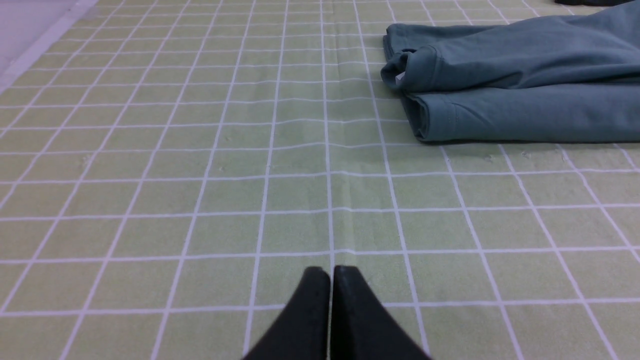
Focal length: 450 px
Q: Tell me how far into the scene pixel 304,188 sits, measured from the camera.
A: Around 335 mm.
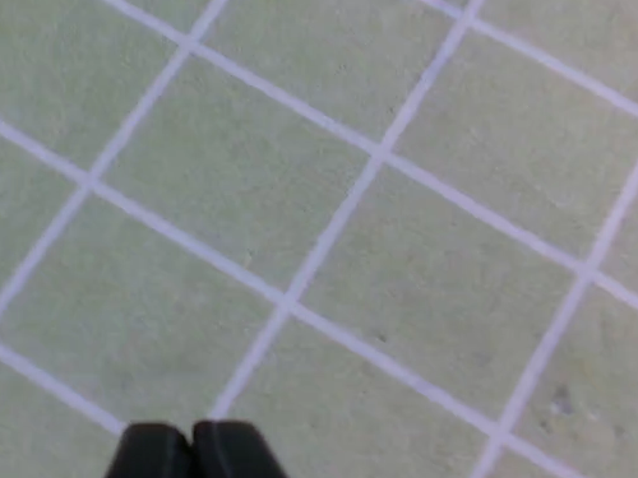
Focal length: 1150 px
Q: Tell me how far into the scene pixel 536,69 sits, measured from the camera.
A: Around 257 mm.
